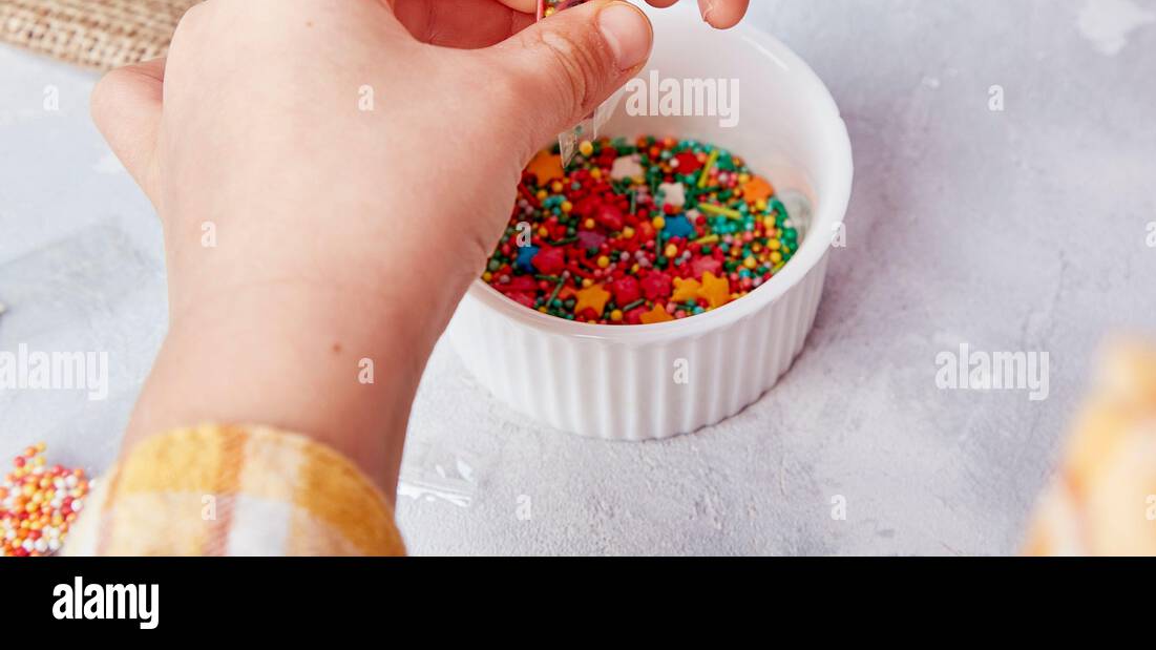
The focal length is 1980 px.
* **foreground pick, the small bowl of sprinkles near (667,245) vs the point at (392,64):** The point at (392,64)
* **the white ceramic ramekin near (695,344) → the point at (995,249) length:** 9.4 cm
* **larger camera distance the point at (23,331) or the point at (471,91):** The point at (23,331)
